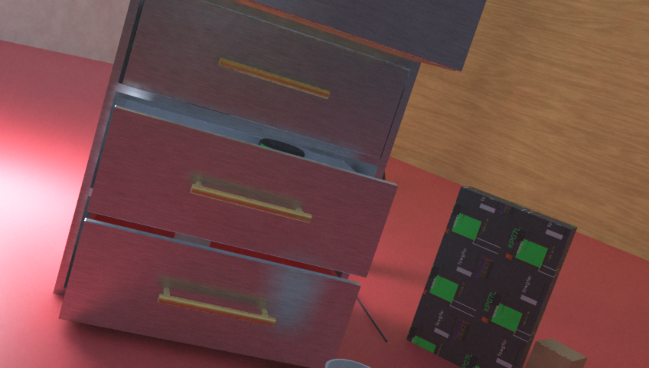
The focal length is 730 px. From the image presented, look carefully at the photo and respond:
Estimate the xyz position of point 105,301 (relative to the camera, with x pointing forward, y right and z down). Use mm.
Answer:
(920, -276, 149)

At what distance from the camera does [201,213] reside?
90.9 cm

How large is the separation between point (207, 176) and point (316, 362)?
1.008 ft

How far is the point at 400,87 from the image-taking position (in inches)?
40.58

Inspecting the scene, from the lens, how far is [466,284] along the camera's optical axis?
4.002 ft

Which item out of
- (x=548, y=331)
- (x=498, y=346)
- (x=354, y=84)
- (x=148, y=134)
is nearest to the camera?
(x=148, y=134)

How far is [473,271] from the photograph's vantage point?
1.21 m

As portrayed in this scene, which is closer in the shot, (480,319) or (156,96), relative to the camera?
(156,96)

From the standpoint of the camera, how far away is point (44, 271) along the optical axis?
42.07 inches

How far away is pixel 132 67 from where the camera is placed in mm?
946

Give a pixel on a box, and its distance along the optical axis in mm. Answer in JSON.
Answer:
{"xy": [490, 282], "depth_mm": 1201}

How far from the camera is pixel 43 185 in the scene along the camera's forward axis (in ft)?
4.84

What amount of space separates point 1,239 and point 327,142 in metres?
0.54

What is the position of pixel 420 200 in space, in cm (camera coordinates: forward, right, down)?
(281.5, 37.2, 6.4)

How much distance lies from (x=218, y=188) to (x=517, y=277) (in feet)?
1.78

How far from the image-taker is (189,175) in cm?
89.4

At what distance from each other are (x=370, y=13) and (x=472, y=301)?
0.59m

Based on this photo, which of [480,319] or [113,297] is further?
[480,319]
